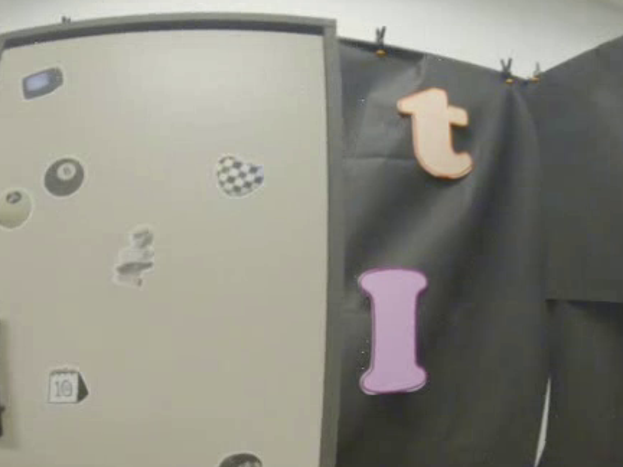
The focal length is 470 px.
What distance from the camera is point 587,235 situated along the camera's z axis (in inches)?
31.95

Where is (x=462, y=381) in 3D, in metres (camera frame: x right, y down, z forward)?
(0.357, 0.370, 0.983)

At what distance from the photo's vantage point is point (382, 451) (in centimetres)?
92.2

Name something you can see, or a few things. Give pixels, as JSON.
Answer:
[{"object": "tall light-grey shoe cabinet", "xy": [155, 323]}]

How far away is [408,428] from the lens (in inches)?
37.07

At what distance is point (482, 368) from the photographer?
38.41 inches

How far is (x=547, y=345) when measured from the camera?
0.89 metres

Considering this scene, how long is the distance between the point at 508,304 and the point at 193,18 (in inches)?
35.49

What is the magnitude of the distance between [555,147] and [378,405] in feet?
2.52

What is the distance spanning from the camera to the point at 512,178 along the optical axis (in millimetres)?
1006

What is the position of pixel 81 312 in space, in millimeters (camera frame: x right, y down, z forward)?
(-179, 64, 326)

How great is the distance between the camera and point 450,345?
0.99m

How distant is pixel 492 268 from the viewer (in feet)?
3.30

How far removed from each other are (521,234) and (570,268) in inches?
6.40
